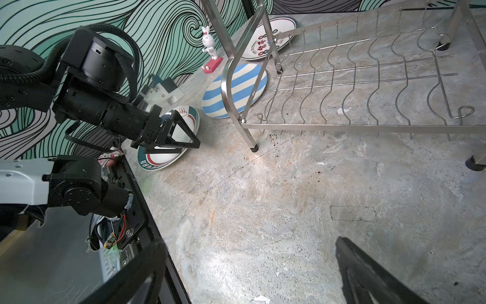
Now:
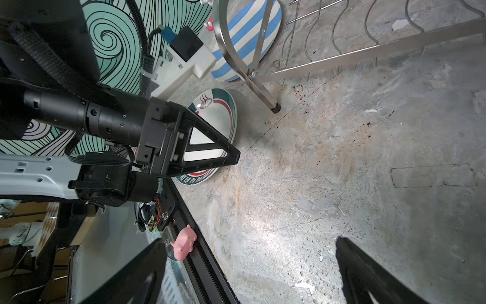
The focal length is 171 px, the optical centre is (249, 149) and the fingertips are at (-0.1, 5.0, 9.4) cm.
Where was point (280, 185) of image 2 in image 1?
[250, 211]
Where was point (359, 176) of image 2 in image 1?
[310, 209]
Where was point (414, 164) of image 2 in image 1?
[344, 204]
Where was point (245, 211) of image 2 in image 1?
[216, 232]
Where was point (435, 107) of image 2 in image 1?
[357, 168]
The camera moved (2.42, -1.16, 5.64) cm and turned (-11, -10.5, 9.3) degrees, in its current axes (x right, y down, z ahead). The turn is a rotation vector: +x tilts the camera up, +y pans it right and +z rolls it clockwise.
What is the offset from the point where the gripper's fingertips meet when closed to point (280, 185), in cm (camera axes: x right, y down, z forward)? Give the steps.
Match in image 1: (250, 211)
Lens distortion: small, but non-square pixels can throw off triangulation
Depth by eye ≈ 24.3 cm
Right of the camera ≈ 4.3 cm
Down from the camera ≈ 4.8 cm
From the fingertips = (right, down, depth) − fingertips = (4.3, 4.8, 24.3) − (-0.1, 5.0, 9.4) = (4.4, -0.2, 14.9) cm
Would closing now pinch that exact spot? no
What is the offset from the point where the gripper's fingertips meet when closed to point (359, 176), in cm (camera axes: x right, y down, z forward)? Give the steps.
Match in image 1: (310, 209)
Lens distortion: small, but non-square pixels can throw off triangulation
Depth by eye ≈ 19.1 cm
Right of the camera ≈ 12.2 cm
Down from the camera ≈ 2.8 cm
From the fingertips = (right, down, depth) − fingertips = (12.2, 2.8, 19.1) − (-0.1, 5.0, 9.4) = (12.3, -2.2, 9.7) cm
Would closing now pinch that exact spot? no
